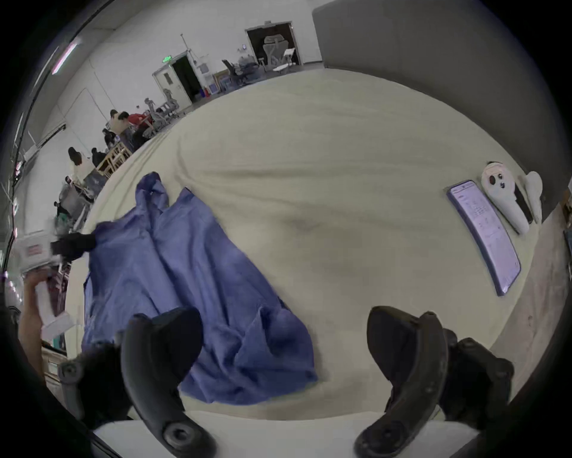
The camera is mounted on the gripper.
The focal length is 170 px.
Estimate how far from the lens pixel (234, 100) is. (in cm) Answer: around 66.9 cm
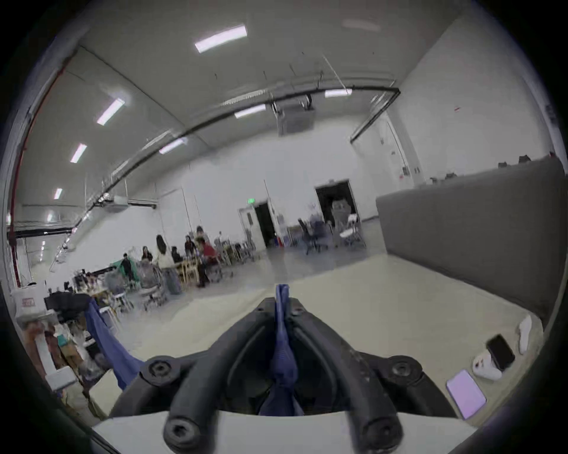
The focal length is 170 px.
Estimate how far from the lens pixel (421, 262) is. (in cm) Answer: around 86.7 cm
